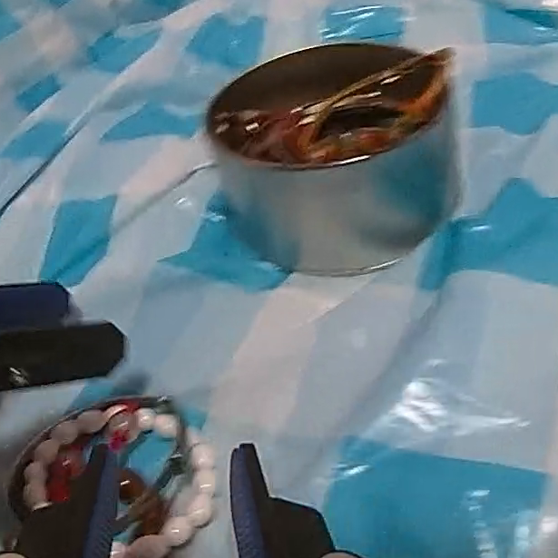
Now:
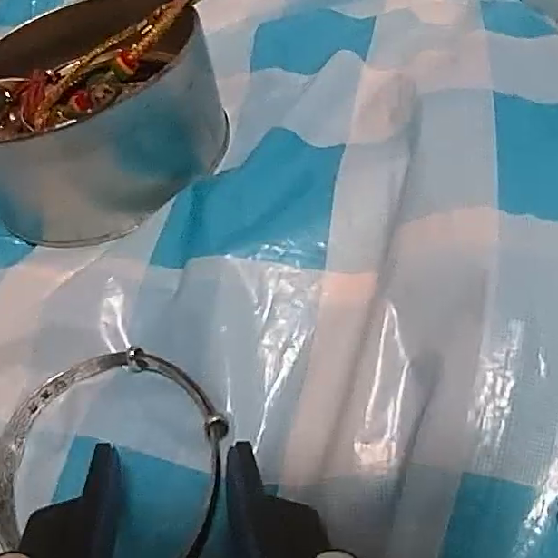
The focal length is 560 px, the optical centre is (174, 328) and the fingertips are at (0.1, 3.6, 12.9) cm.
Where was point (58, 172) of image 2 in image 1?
[318, 205]
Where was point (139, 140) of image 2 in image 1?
[413, 181]
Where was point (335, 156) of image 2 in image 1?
out of view
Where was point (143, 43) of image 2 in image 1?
[384, 91]
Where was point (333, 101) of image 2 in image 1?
[556, 158]
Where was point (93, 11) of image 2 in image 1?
[339, 56]
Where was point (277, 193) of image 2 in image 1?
[522, 238]
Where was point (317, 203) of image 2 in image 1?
out of view
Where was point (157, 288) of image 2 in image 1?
[428, 318]
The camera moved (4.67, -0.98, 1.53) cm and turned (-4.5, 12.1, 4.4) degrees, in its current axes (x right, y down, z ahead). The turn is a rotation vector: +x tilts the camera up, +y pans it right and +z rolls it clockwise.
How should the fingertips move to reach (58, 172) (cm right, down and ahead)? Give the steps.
Match in image 1: (318, 205)
Lens distortion: too large to triangulate
Depth ≈ 16.4 cm
Right of the camera ≈ -3.5 cm
Down from the camera ≈ -4.7 cm
Offset = (right, down, depth) − fingertips = (-3.5, -4.7, 16.4) − (0.1, 3.6, 12.9) = (-3.6, -8.3, 3.5) cm
If I closed now, would that point be between the fingertips? no
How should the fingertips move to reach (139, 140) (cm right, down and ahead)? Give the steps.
Match in image 1: (413, 181)
Lens distortion: too large to triangulate
Depth ≈ 16.1 cm
Right of the camera ≈ -1.0 cm
Down from the camera ≈ -5.6 cm
Offset = (right, down, depth) − fingertips = (-1.0, -5.6, 16.1) − (0.1, 3.6, 12.9) = (-1.1, -9.2, 3.2) cm
If I closed now, would that point be between the fingertips? no
